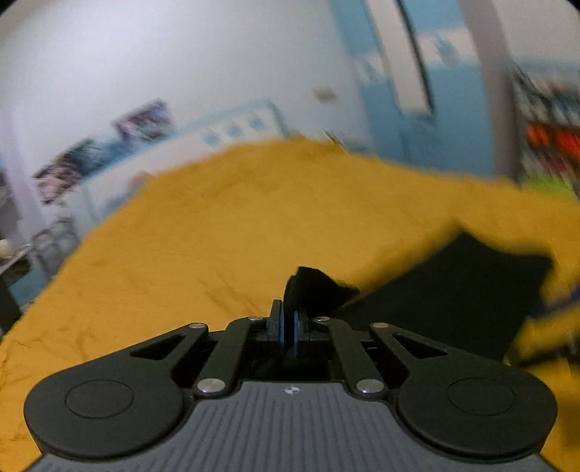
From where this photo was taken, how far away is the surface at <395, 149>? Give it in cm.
169.6 centimeters.
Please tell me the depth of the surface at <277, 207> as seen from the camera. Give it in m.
0.835 meters.
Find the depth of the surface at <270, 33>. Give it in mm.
1600 millimeters.
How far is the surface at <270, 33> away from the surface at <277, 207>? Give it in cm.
166.2 centimeters.
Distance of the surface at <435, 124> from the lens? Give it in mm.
1244 millimeters.
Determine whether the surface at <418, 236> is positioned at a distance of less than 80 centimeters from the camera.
Yes.
